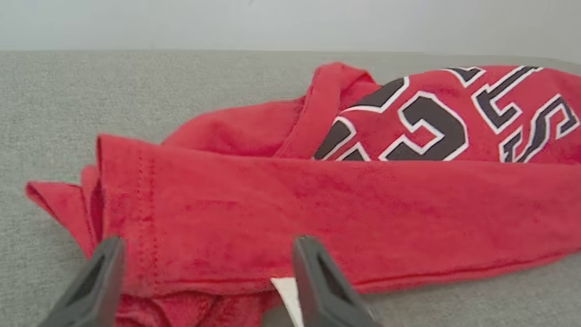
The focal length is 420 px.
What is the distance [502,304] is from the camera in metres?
0.194

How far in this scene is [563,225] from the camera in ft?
0.736

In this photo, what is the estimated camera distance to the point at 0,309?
0.121m

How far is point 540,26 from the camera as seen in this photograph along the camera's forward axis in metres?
0.739

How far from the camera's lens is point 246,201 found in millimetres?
148

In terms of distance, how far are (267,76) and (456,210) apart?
0.176 meters

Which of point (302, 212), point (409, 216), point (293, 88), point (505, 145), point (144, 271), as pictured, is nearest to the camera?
point (144, 271)

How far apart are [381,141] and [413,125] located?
0.022m

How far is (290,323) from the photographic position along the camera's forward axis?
0.500 feet

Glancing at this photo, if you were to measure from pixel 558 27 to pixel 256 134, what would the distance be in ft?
2.400

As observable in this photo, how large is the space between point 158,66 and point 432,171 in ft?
0.653

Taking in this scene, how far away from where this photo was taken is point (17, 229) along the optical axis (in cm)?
14.7

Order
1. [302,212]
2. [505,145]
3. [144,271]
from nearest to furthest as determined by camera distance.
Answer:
[144,271], [302,212], [505,145]

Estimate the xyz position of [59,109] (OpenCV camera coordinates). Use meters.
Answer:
(-0.127, -0.032, 0.219)

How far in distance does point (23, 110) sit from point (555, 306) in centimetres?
27.7

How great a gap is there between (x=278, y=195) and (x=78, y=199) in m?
0.072

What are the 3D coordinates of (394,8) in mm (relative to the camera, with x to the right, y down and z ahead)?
(132, -200, 605)

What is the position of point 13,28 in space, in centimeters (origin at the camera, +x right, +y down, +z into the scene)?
(-28.0, -14.1, 39.6)

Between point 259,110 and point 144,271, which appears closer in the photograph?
point 144,271

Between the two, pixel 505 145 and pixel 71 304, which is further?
pixel 505 145

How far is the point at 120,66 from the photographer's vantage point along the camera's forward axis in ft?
0.933

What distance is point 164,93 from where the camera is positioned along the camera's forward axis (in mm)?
261

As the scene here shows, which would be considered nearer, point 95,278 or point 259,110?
point 95,278
